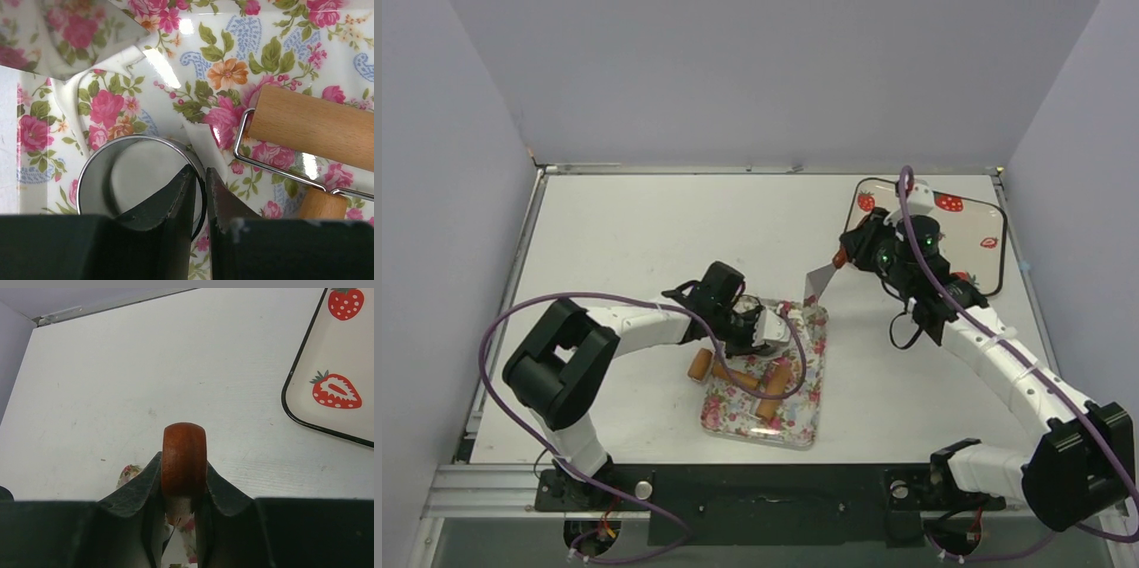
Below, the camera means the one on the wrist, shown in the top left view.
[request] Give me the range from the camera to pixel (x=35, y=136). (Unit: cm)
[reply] 18.3 centimeters
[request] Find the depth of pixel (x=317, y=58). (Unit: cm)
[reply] 15.0 centimeters
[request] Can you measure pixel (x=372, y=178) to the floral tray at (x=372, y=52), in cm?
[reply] 7.8 centimeters
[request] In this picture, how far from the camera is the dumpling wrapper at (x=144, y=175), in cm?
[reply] 17.0 centimeters
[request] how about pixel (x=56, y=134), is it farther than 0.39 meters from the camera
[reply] no
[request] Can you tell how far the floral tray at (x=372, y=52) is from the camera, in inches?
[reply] 5.7 inches
